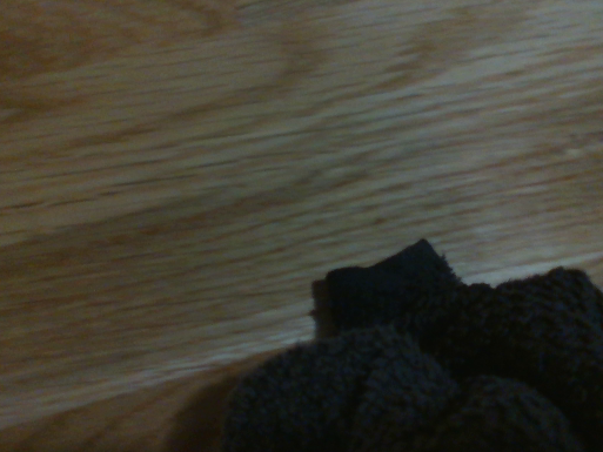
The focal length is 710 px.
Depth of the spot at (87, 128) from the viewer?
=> 21.9 centimetres.
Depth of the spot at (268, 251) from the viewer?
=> 21.0 centimetres.
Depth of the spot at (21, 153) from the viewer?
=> 21.6 centimetres.
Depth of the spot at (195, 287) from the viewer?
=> 20.6 centimetres.
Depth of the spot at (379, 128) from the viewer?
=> 22.2 centimetres.
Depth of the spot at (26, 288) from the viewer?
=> 20.4 centimetres.
